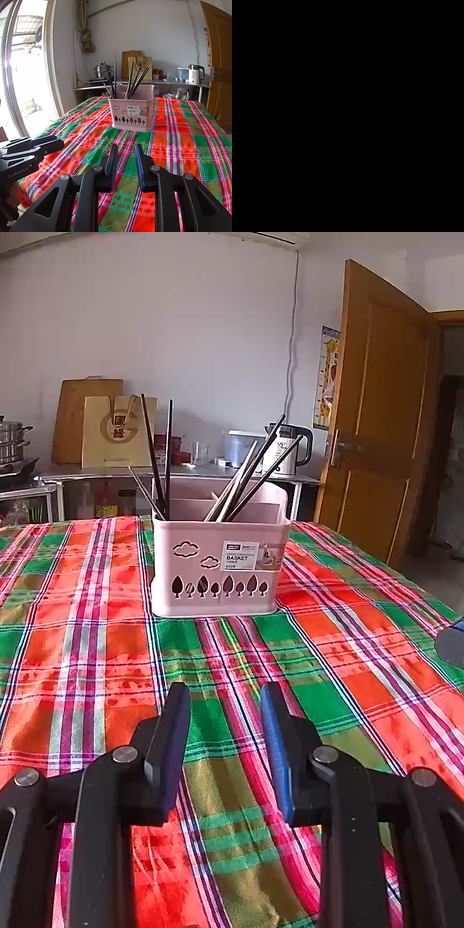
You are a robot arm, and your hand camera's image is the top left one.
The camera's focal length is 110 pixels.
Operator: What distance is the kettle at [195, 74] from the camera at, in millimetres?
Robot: Approx. 938 millimetres
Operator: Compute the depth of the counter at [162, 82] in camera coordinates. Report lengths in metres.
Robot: Approx. 1.185 metres
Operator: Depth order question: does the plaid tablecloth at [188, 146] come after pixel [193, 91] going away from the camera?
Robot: Nope
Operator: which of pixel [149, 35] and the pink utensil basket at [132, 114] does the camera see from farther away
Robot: Pixel [149, 35]
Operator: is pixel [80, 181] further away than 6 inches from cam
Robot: Nope
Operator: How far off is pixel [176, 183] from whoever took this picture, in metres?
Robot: Approx. 0.057 metres
